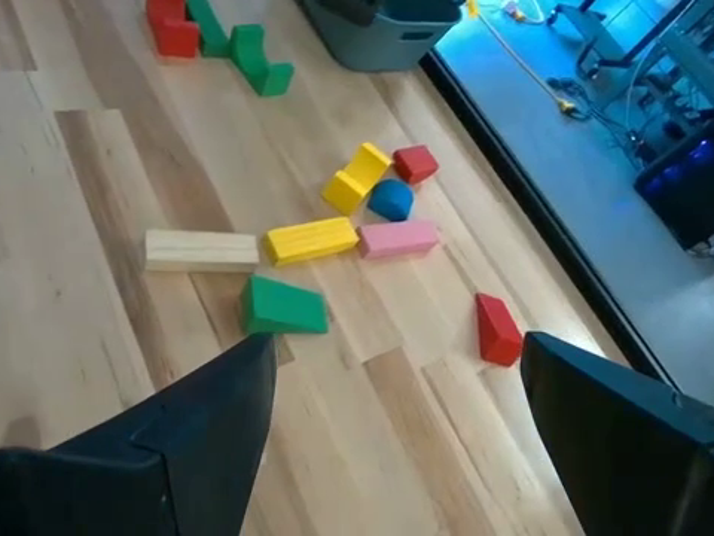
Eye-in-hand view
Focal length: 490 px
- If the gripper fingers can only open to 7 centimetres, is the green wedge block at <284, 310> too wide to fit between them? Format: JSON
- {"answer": false}
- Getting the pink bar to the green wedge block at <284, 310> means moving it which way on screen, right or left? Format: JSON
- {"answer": "left"}
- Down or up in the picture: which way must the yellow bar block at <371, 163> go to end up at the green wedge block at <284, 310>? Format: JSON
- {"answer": "down"}
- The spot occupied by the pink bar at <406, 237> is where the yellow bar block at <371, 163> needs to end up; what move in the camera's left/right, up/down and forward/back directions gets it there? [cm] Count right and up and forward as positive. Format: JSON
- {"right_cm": 3.0, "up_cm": -6.5, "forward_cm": -1.4}
